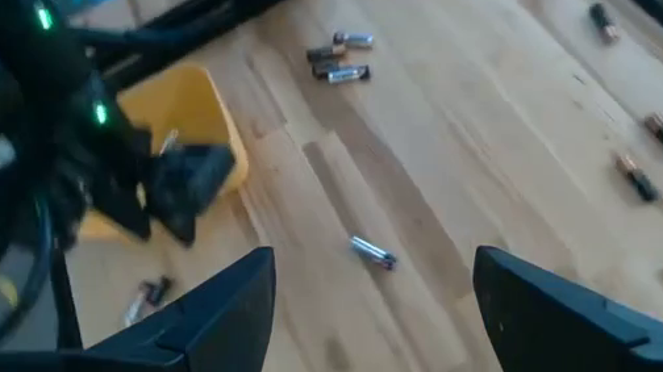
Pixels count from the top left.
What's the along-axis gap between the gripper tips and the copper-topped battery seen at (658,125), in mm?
318 mm ahead.
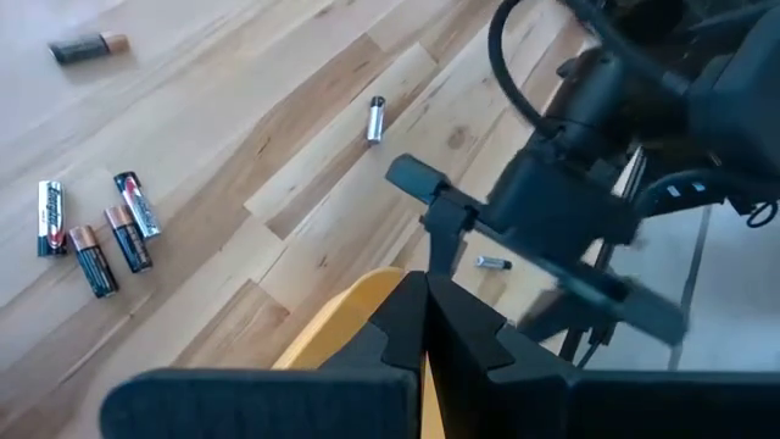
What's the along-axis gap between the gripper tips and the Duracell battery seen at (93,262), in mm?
135 mm ahead.
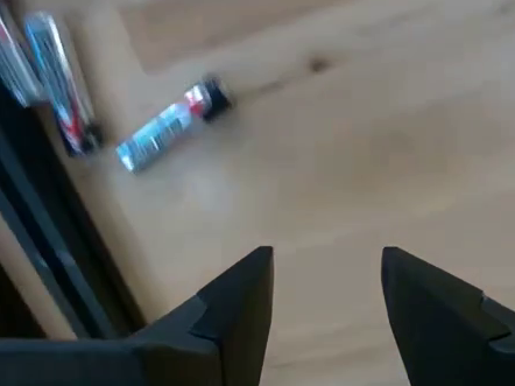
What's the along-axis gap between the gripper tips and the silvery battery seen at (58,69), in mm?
51 mm ahead.
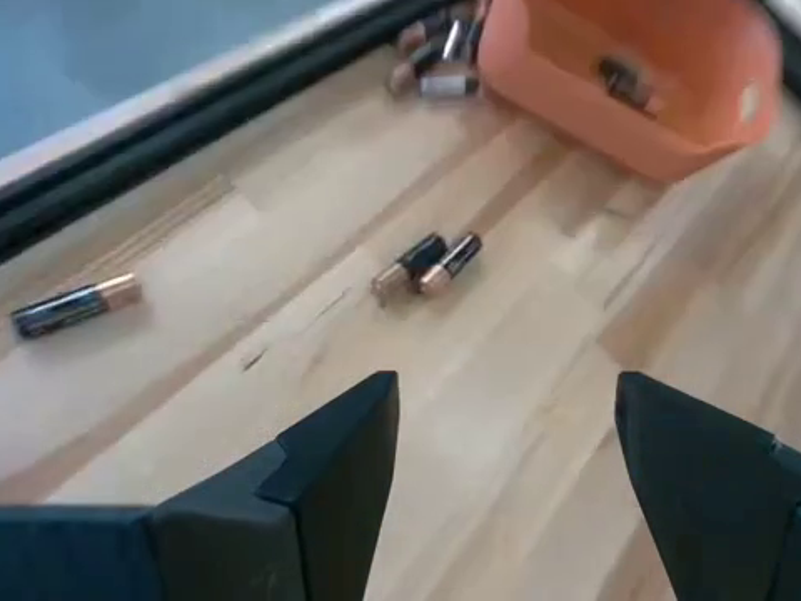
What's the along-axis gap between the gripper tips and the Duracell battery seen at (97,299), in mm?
129 mm ahead.
